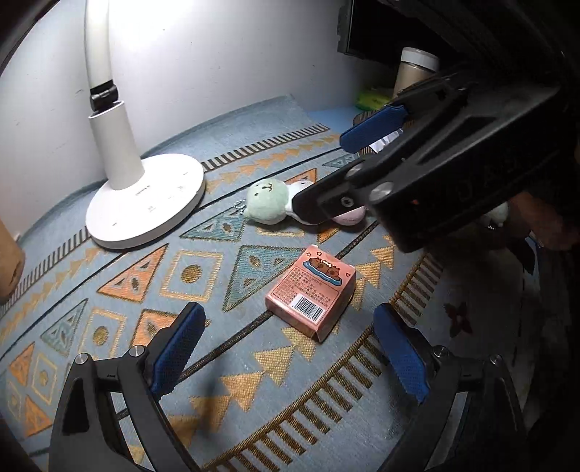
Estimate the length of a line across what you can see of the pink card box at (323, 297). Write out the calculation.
Real span ~ 5.1 cm
Edges: (285, 272), (344, 311)
Span in the image = sqrt((344 - 285)**2 + (311 - 272)**2) = 71 px
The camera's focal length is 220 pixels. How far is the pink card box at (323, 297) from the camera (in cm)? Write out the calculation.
Distance from the camera = focal length * real span / span in the image = 220 * 5.1 / 71 = 15.8 cm
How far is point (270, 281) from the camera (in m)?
0.169
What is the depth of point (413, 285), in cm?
17.3
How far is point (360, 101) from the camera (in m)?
0.509
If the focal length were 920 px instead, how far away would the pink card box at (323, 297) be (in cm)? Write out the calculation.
Distance from the camera = focal length * real span / span in the image = 920 * 5.1 / 71 = 66.1 cm
